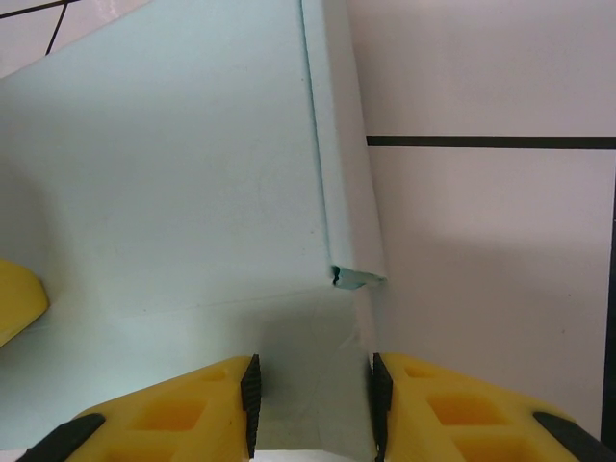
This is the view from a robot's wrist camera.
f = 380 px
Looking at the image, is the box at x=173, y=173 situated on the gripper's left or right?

My answer: left.

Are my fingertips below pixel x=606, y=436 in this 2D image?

No.

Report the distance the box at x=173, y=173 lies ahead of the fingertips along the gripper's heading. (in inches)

The box at x=173, y=173 is 1.8 inches ahead.

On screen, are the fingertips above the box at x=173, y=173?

No.

